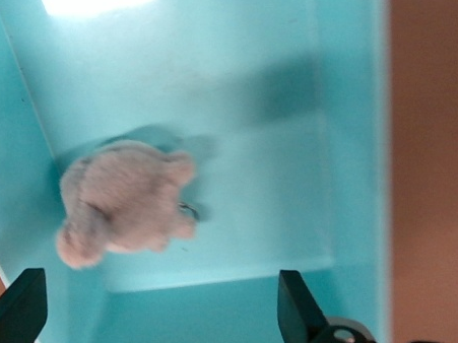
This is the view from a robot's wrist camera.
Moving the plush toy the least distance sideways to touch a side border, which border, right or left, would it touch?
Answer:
left
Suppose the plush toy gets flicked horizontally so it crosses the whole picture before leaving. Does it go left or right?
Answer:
right
